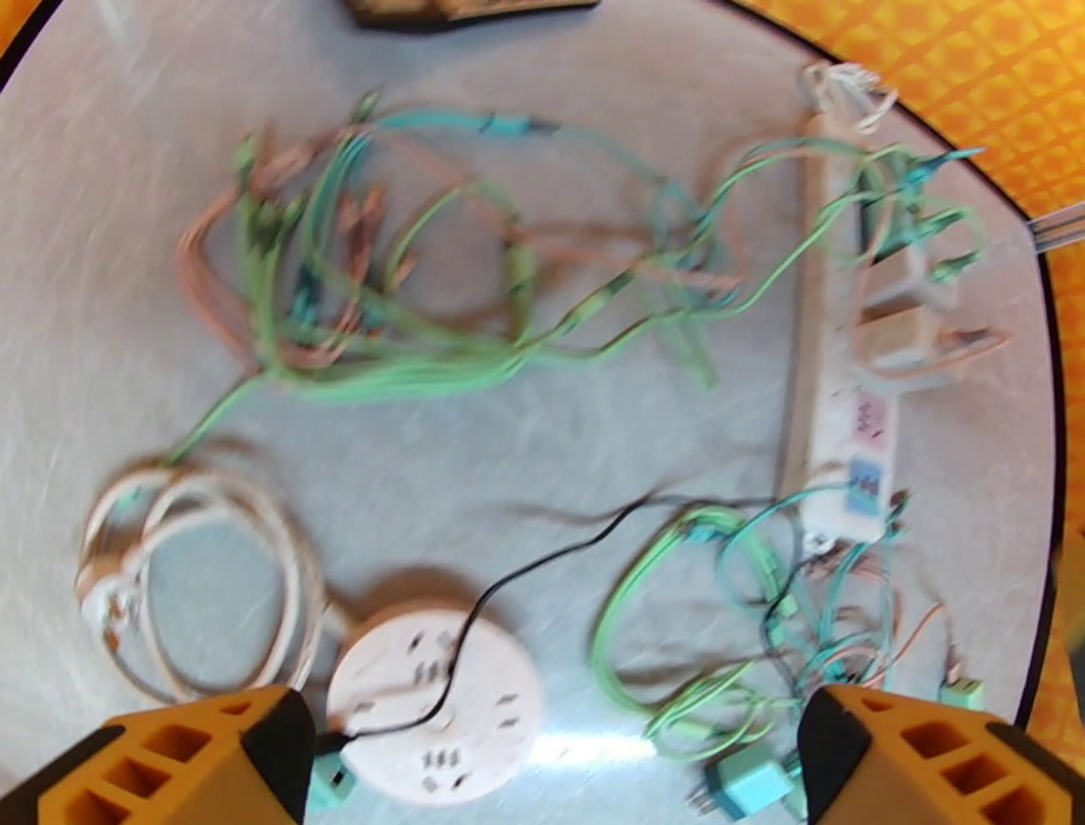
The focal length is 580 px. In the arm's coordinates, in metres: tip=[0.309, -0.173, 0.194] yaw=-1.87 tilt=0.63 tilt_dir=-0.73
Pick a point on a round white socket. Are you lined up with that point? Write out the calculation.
Round white socket: at (457, 757)
Spot straight below the gripper: (436, 569)
Error right in the image ≈ 0.004 m
Error up in the image ≈ -0.088 m
Image right, in the arm's axes = (cos(yaw), sin(yaw)) = (cos(-1.87), sin(-1.87)) = (-0.295, -0.956)
Image up, in the arm's axes = (-sin(yaw), cos(yaw)) = (0.956, -0.295)
Move = error right × image right + error up × image up = 0.004 × (-0.295, -0.956) + (-0.088) × (0.956, -0.295) = (-0.085, 0.022) m
Goal = tip + move = (0.309, -0.173) + (-0.085, 0.022) = (0.224, -0.151) m
Distance to move = √((-0.085)² + 0.022²) = 0.088 m
Lined up (within 0.02 m)? 0.088 ≥ 0.02, so no
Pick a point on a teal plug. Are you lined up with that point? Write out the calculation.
Teal plug: at (332, 783)
Spot straight below the gripper: (436, 569)
Error right in the image ≈ -0.056 m
Error up in the image ≈ -0.099 m
Image right, in the arm's axes = (cos(yaw), sin(yaw)) = (cos(-1.87), sin(-1.87)) = (-0.295, -0.956)
Image up, in the arm's axes = (-sin(yaw), cos(yaw)) = (0.956, -0.295)
Move = error right × image right + error up × image up = -0.056 × (-0.295, -0.956) + (-0.099) × (0.956, -0.295) = (-0.078, 0.083) m
Goal = tip + move = (0.309, -0.173) + (-0.078, 0.083) = (0.231, -0.090) m
Distance to move = √((-0.078)² + 0.083²) = 0.114 m
Lined up (within 0.02 m)? 0.114 ≥ 0.02, so no
